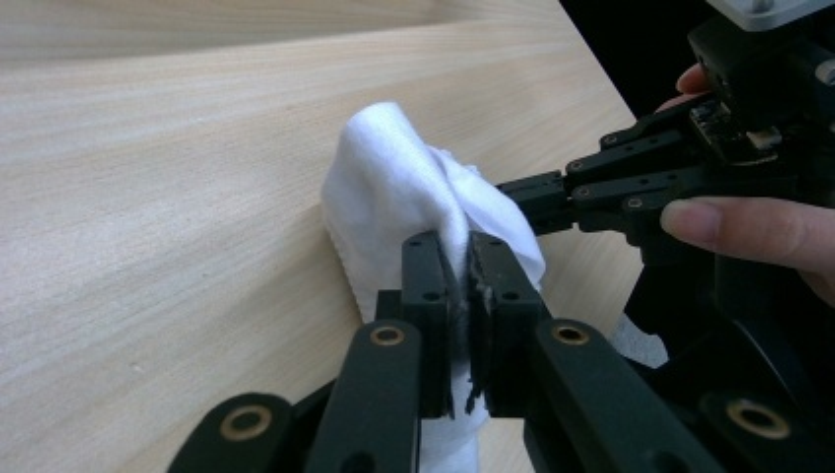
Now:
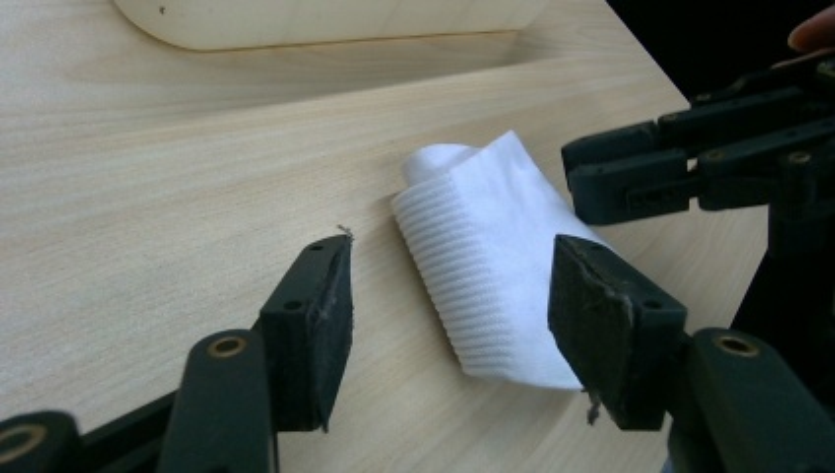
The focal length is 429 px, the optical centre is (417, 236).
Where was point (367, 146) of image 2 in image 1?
[258, 112]
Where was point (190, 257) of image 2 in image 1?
[8, 251]
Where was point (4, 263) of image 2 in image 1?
out of view
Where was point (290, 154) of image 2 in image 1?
[157, 120]
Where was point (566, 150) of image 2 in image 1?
moved
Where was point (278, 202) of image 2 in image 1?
[140, 178]
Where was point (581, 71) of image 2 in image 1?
[505, 36]
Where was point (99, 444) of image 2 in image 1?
on the gripper
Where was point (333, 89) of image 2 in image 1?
[217, 41]
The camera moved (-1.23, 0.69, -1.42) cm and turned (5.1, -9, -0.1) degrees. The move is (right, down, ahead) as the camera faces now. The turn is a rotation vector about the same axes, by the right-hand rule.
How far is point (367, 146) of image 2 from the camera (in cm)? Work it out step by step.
In image 1: (258, 112)
Lens distortion: small
Corrected for the turn = (258, 112) rotated by (-5.1, 9, 0.1) degrees = (334, 157)
Shift in x = 334 − 367 = -33 px
Pixels from centre = 334 − 417 = -83 px
Depth = (focal length × move right − pixels from centre × move ahead) / shift = (429 × (-1.23) − (-83) × (-1.42)) / (-33) = (-527.67 − 117.86) / (-33) = -645.53 / (-33) = 19.6 cm
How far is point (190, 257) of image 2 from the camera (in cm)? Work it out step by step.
In image 1: (8, 251)
Lens distortion: small
Corrected for the turn = (8, 251) rotated by (-5.1, 9, 0.1) degrees = (119, 285)
Shift in x = 119 − 190 = -71 px
Pixels from centre = 119 − 417 = -298 px
Depth = (focal length × move right − pixels from centre × move ahead) / shift = (429 × (-1.23) − (-298) × (-1.42)) / (-71) = (-527.67 − 423.16) / (-71) = -950.83 / (-71) = 13.4 cm
